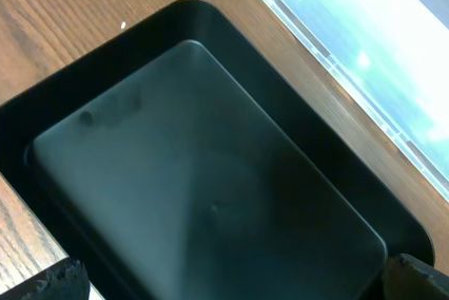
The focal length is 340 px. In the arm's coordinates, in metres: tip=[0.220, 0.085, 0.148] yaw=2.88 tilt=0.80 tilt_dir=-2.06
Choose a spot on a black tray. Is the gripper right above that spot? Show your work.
Black tray: pixel (192, 183)
Going straight down, the gripper lands at: (182, 269)
Offset right in the picture ~ 0.004 m
Offset up in the picture ~ 0.061 m
Picture right, in the arm's axes = (cos(yaw), sin(yaw)) = (cos(2.88), sin(2.88)) = (-0.966, 0.259)
Picture up, in the arm's axes = (-sin(yaw), cos(yaw)) = (-0.259, -0.966)
Move = offset right * picture right + offset up * picture up = 0.004 * (-0.966, 0.259) + 0.061 * (-0.259, -0.966) = (-0.020, -0.058) m
Target = tip + move = (0.220, 0.085) + (-0.020, -0.058) = (0.200, 0.027) m
Length of the move = sqrt((-0.020)**2 + (-0.058)**2) = 0.061 m
Lined up (within 0.02 m)? 0.061 >= 0.02, so no
